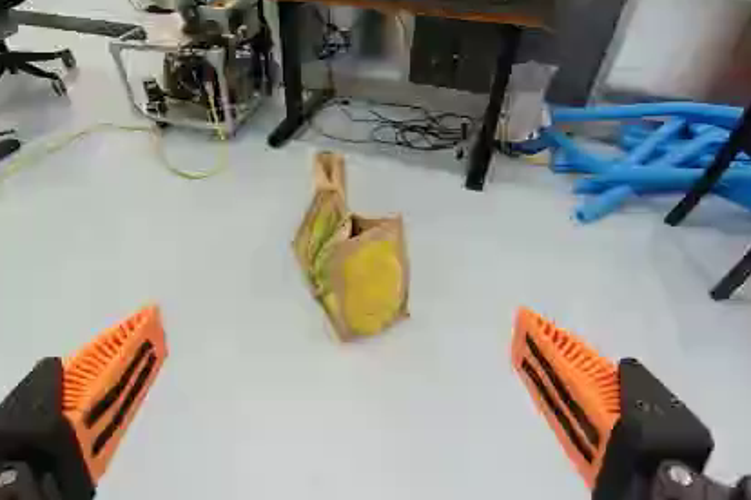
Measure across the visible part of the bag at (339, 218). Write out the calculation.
True span ≈ 53.2 cm
Edges: (314, 161), (387, 325)
Apparent span = √((387 - 314)² + (325 - 161)²) = 180 px
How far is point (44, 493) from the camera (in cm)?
10.4
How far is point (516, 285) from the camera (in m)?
1.338
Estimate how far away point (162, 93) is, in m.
1.989
